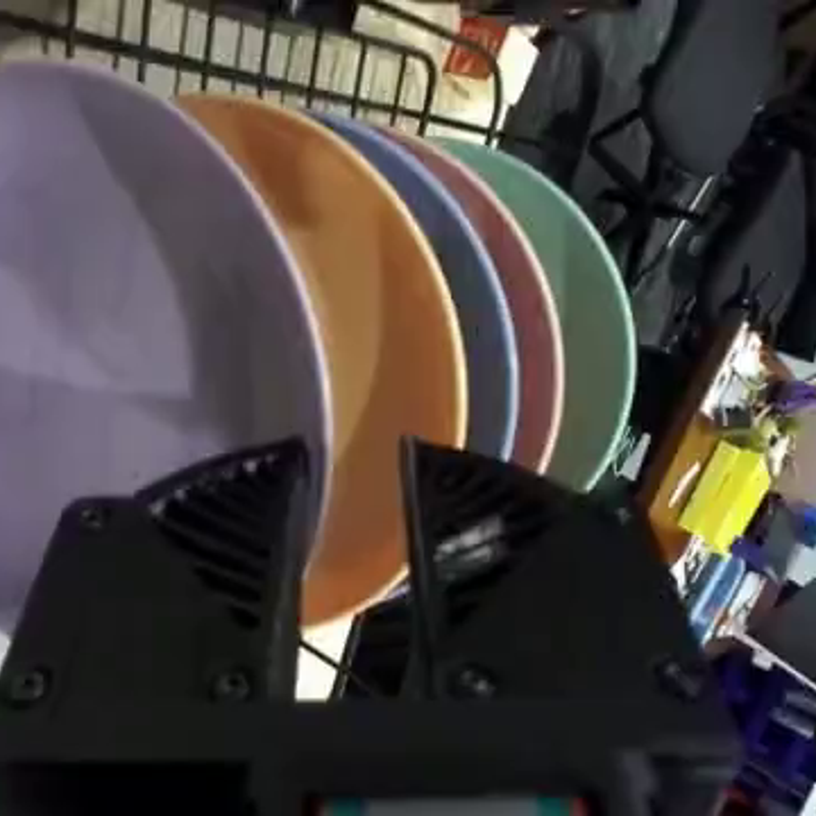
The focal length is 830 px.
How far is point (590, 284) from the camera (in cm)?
30.7
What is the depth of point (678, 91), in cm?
159.3
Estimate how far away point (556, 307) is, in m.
0.31
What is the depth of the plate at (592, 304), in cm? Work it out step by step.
True size ≈ 12.1 cm
Opposite edges: (511, 157), (613, 457)
Apparent size = sqrt((613 - 511)^2 + (457 - 157)^2) = 317 px
Depth = focal length * true size / apparent size = 830 * 12.1 / 317 = 31.7 cm
